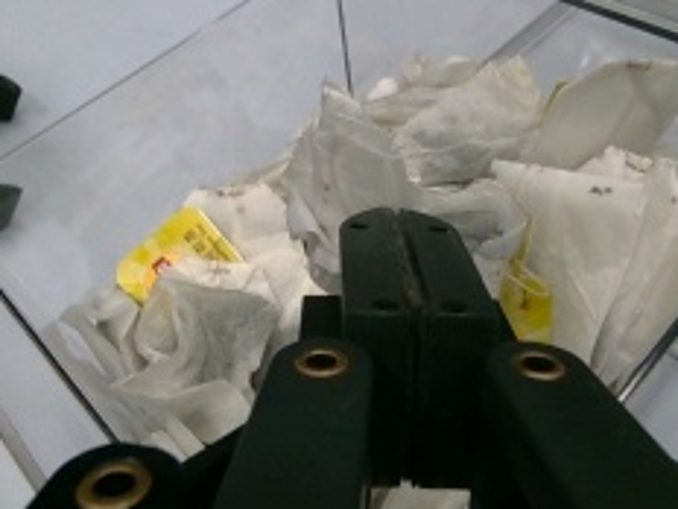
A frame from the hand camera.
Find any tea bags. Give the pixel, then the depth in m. [454, 136], 0.190 m
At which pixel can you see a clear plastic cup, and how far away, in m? Not in this picture
